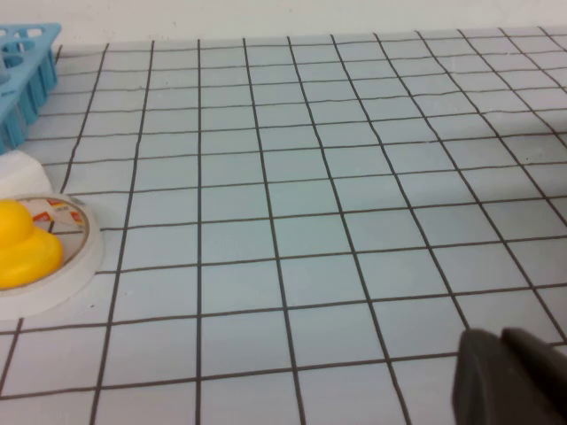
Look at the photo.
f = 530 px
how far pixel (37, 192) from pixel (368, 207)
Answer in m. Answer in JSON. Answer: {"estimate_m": 0.22}
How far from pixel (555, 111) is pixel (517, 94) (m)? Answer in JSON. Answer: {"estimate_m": 0.04}
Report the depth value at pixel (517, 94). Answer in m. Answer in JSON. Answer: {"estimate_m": 0.49}
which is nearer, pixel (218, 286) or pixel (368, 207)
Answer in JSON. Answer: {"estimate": "pixel (218, 286)"}
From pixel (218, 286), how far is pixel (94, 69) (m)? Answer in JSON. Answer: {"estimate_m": 0.30}
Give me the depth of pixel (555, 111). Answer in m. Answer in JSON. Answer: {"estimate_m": 0.47}
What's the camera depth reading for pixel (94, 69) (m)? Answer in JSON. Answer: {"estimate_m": 0.51}
